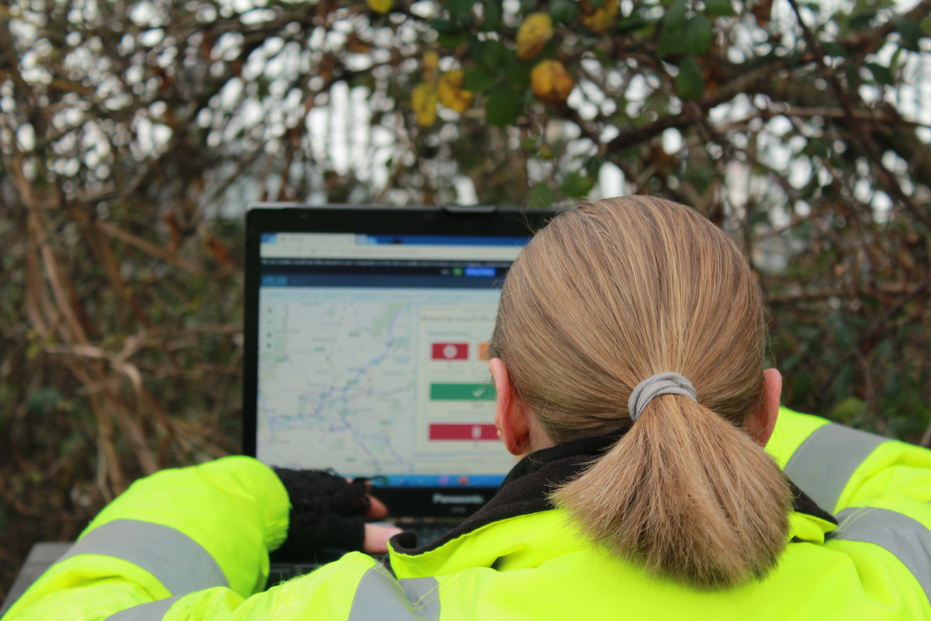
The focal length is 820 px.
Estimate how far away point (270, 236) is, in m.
0.600
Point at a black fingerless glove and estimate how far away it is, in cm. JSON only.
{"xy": [322, 513], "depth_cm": 55.1}
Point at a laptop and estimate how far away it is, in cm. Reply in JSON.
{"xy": [379, 351], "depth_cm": 61.2}
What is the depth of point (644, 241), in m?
0.397
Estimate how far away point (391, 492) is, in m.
0.614
